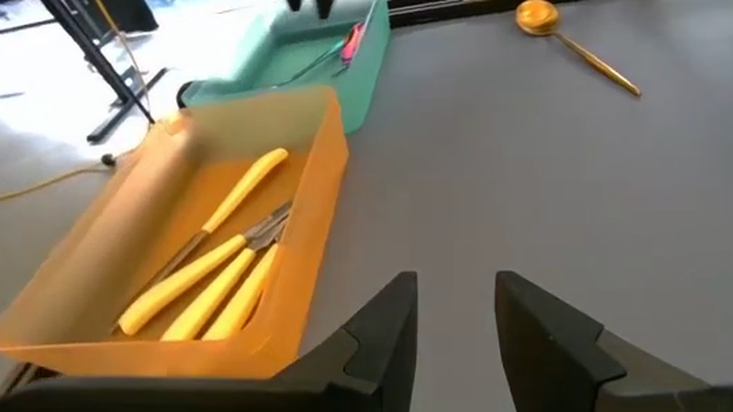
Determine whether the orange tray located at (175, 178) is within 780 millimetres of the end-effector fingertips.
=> yes
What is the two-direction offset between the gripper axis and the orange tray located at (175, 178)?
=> left 246 millimetres, then down 64 millimetres
